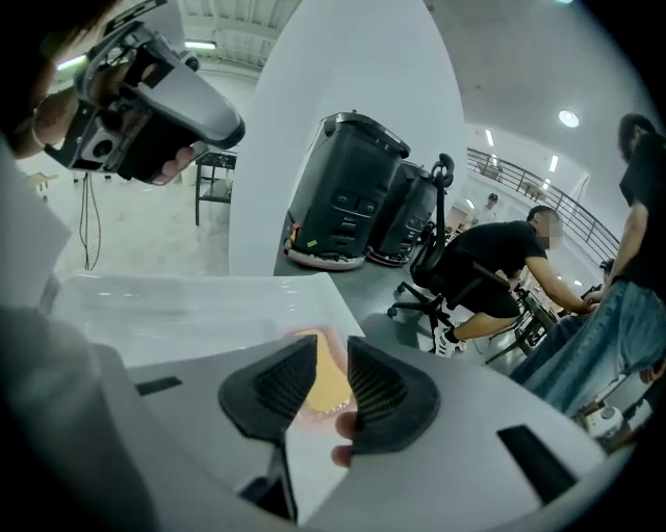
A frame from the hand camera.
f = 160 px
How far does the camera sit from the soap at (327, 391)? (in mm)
140 mm
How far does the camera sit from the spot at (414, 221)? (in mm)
1421 mm
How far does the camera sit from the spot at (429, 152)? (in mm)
1688 mm
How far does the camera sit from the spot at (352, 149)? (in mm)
763 mm
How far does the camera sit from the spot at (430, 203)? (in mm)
1348 mm
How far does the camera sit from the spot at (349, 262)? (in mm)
1213 mm
